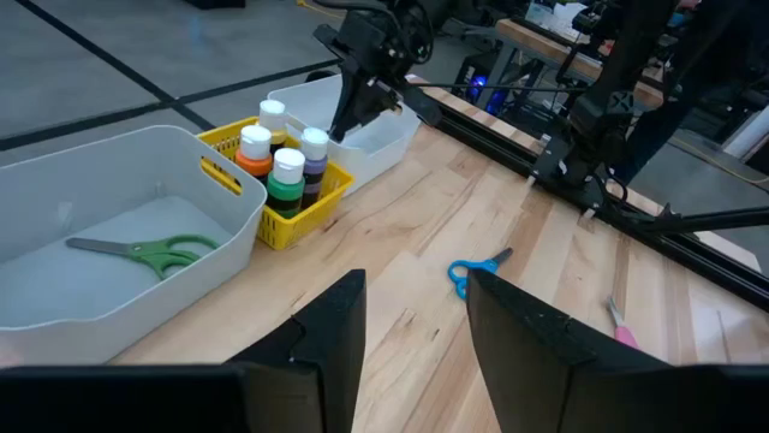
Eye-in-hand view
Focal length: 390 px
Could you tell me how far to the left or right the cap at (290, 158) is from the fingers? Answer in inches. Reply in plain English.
I'd say 3.8 inches to the left.
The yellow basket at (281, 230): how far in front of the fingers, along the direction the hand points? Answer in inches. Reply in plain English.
9.5 inches along the approach axis.
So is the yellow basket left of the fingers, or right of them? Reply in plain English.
I'd say left.
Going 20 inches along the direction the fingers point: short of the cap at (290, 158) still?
no
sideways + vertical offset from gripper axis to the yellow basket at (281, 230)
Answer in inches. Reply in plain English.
Move the gripper 4.3 inches to the left and 3.0 inches down.
